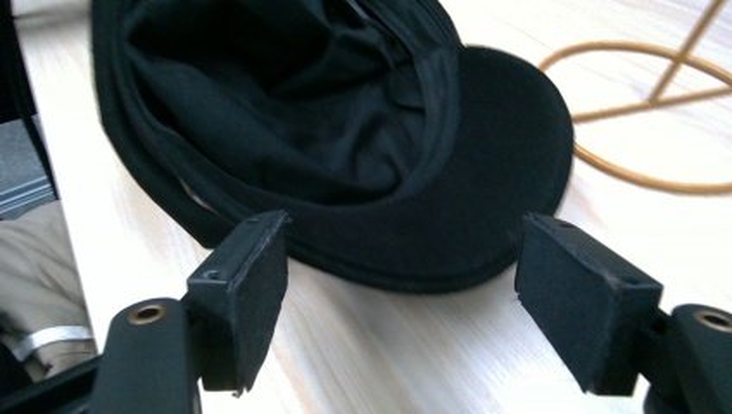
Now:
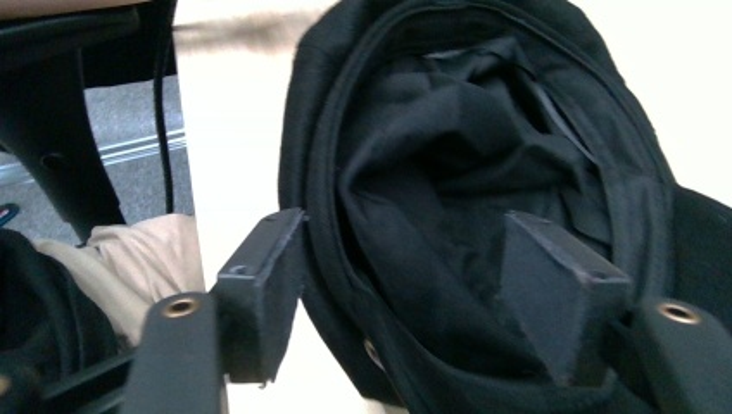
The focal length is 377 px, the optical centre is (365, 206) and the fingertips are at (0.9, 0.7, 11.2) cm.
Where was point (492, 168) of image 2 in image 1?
[316, 63]
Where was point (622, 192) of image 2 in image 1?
[427, 65]
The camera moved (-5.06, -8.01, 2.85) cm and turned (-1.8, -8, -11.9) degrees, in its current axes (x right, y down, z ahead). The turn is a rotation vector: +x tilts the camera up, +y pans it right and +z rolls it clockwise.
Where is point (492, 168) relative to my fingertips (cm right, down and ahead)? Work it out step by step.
In image 1: (316, 63)
Lens distortion: small
Without the rotation = (316, 63) rotated by (1.8, 8, 11.9) degrees = (400, 48)
Shift in y = 48 - 168 = -120 px
Pixels from centre = 48 - 206 = -158 px
Depth = (focal length × move down - pixels from centre × move ahead) / shift = (377 × (-8.01) - (-158) × 2.85) / (-120) = (-3019.77 - (-450.3)) / (-120) = -2569.47 / (-120) = 21.4 cm
Right of the camera = (x - centre x) × depth / focal length = (492 - 365) × 21.4 / 377 = 7.2 cm
Down from the camera = (y - centre y) × depth / focal length = (168 - 206) × 21.4 / 377 = -2.2 cm
From the fingertips = (right, down, depth) - fingertips = (7.2, -2.2, 21.4) - (0.9, 0.7, 11.2) = (6.3, -2.9, 10.2) cm
Would closing now pinch that exact spot? no
